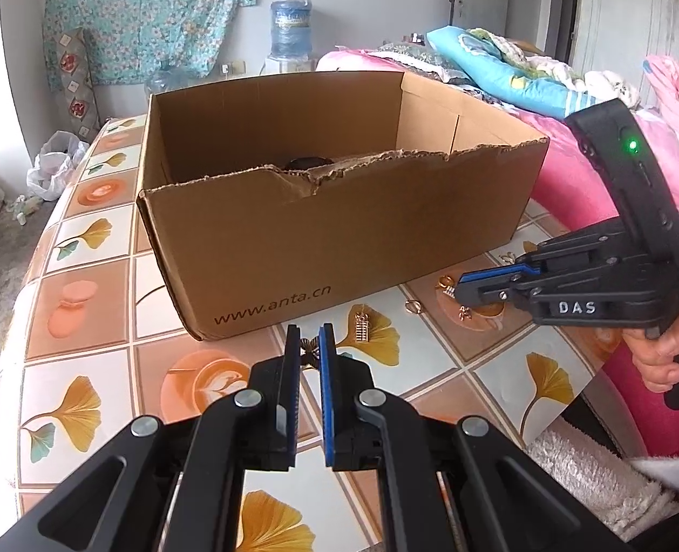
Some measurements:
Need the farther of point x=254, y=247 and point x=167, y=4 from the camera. point x=167, y=4
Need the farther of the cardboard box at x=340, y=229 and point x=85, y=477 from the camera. the cardboard box at x=340, y=229
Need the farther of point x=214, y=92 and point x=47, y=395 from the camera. point x=214, y=92
